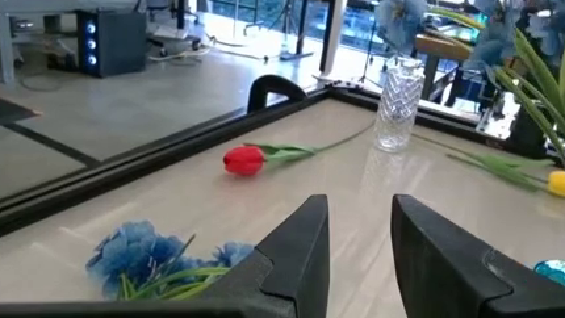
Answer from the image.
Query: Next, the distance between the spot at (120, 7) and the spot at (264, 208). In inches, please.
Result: They're about 141.8 in apart.
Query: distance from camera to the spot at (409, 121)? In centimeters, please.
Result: 60.9 cm, roughly.
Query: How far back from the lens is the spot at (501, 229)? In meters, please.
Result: 0.462 m from the camera.
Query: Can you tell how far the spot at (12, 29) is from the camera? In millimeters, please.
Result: It's about 3413 mm away.
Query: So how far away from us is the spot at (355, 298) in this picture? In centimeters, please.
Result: It's about 34.2 cm away.
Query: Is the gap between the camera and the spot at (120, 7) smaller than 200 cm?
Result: no
